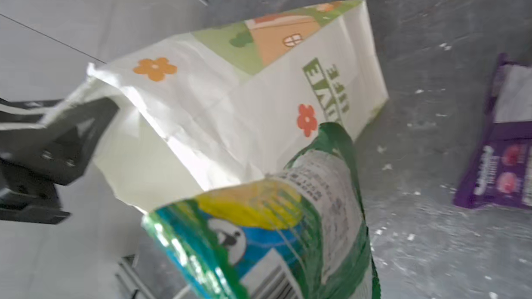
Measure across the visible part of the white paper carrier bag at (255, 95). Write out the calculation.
Actual size ≈ 28.7 cm
Edge pixels: (101, 140), (377, 61)
Size in the image = sqrt((377 - 101)^2 + (140 - 61)^2) = 287 px
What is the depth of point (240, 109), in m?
0.205
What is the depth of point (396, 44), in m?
0.373
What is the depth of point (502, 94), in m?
0.276
